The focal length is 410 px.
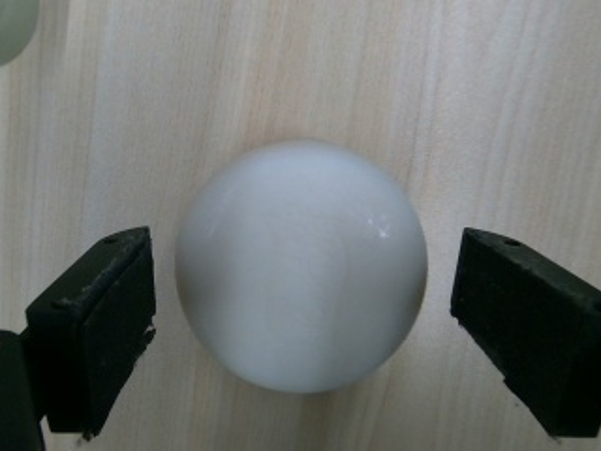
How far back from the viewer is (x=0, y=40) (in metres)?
0.11

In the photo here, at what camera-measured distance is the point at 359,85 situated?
0.424 feet

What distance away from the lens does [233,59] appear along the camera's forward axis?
12.6 cm

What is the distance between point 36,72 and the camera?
0.12 m

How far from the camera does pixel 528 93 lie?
5.21 inches

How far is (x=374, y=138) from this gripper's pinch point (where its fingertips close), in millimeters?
45

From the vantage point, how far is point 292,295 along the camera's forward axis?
0.10 metres

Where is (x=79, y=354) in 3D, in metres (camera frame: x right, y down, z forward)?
(-0.036, 0.021, 0.063)

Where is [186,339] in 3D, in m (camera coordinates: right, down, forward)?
(-0.039, 0.039, 0.136)

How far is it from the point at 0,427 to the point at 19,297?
104 mm

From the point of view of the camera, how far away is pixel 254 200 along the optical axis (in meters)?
0.10

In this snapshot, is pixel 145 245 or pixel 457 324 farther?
pixel 457 324

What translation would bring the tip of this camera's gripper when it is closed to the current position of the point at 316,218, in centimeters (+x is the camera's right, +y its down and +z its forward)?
(0.3, -0.9, -1.6)

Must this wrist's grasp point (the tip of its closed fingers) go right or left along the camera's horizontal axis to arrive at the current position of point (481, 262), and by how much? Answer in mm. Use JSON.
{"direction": "right", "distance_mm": 38}

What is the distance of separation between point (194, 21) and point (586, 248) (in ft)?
0.48

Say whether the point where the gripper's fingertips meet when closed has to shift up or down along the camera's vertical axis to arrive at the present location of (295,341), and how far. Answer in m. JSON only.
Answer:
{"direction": "down", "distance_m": 0.021}

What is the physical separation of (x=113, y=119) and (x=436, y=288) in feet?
0.39

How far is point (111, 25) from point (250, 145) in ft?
0.19

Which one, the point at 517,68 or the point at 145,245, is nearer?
the point at 145,245

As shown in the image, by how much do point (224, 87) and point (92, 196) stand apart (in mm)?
56

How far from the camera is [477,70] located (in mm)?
131

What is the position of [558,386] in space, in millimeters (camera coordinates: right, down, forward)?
(43, 27, 72)

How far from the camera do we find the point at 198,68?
0.13 meters

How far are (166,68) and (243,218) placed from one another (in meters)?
0.06
